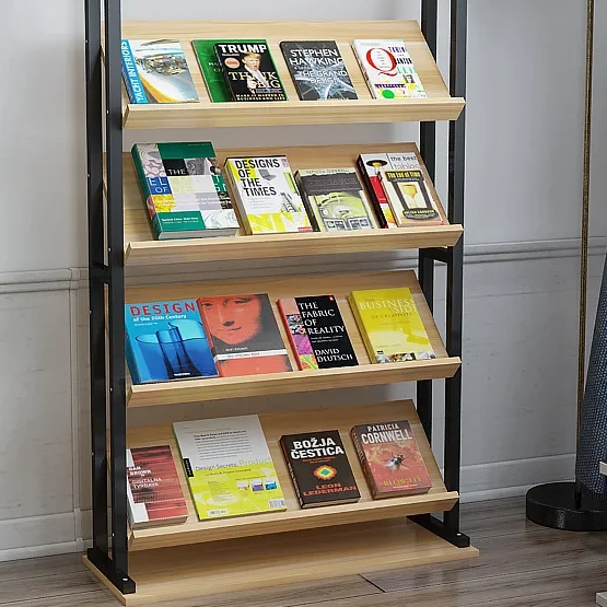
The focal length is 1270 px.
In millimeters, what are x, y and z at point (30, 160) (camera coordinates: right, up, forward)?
(-665, 348, 3050)

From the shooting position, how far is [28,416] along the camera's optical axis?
124 inches

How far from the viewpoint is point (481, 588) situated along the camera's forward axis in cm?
302

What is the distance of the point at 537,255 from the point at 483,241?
0.57 ft

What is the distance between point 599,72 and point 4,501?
2.01 meters

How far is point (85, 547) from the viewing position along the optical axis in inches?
128

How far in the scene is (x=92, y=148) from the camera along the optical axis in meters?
2.93

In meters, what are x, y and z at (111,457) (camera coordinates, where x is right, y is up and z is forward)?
(-0.45, -0.36, 2.94)

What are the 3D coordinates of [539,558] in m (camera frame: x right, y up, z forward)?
(0.59, -0.64, 3.22)

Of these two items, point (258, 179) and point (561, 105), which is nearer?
point (258, 179)

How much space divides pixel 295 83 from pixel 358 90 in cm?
18

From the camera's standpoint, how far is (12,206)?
3.05 m

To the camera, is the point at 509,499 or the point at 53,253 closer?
the point at 53,253

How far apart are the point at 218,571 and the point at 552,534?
3.05 ft

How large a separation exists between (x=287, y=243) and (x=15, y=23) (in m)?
0.83

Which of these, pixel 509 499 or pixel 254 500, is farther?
pixel 509 499

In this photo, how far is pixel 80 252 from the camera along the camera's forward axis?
3142mm

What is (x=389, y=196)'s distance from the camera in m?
3.12

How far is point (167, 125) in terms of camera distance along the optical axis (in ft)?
9.25

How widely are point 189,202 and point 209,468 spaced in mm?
654

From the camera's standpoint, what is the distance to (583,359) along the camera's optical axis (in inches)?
140
